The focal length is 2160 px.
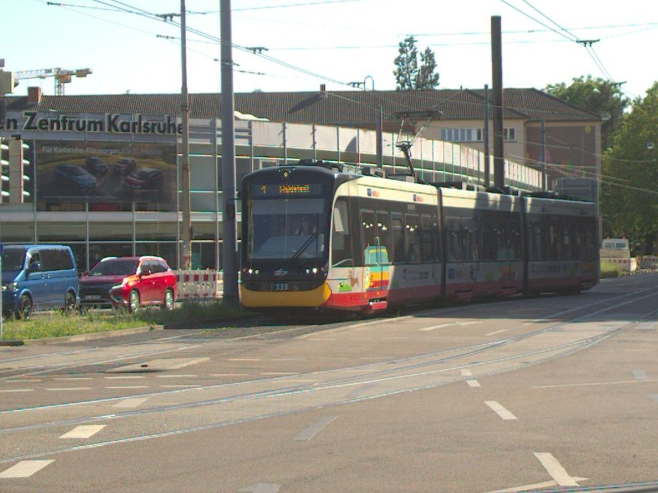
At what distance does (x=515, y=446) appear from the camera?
15.9 m

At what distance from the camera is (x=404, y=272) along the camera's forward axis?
5066 cm

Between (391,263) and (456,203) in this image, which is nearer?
(391,263)

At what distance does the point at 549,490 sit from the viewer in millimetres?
13380

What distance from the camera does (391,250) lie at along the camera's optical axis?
49200 millimetres

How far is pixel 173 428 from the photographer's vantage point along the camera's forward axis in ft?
60.0

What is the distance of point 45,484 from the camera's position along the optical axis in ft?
44.1

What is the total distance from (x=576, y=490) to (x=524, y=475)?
33.3 inches

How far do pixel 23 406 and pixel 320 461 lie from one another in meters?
6.83

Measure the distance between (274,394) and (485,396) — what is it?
2.44 metres

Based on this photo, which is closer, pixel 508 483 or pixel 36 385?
pixel 508 483

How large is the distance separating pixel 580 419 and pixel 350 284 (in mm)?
28696

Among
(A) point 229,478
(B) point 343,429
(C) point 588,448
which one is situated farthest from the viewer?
(B) point 343,429

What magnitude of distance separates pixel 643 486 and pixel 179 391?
10190 mm

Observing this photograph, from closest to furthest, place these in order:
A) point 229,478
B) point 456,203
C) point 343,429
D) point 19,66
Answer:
1. point 229,478
2. point 343,429
3. point 19,66
4. point 456,203

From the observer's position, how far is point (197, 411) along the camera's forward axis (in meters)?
20.0

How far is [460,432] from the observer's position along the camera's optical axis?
16.7 m

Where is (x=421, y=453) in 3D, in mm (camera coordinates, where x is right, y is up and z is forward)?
(651, -1453, 15275)

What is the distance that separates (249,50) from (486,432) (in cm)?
3685

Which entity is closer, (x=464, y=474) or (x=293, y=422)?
(x=464, y=474)

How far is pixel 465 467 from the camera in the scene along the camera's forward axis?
571 inches

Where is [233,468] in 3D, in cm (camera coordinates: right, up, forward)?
(-64, -147, 1445)

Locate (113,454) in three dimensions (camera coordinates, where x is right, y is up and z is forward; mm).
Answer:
(-1558, -1499, 15649)
